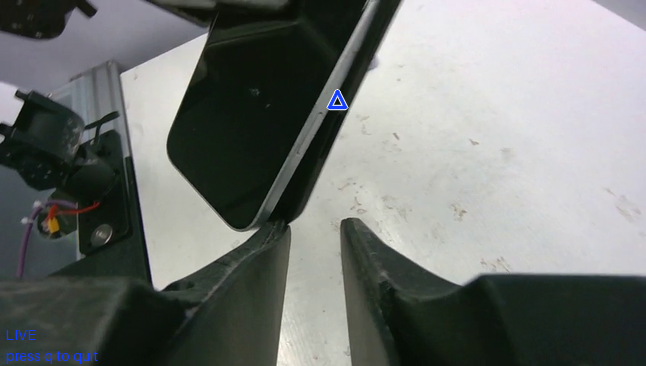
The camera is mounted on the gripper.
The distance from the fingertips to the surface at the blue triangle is 5.7 cm.
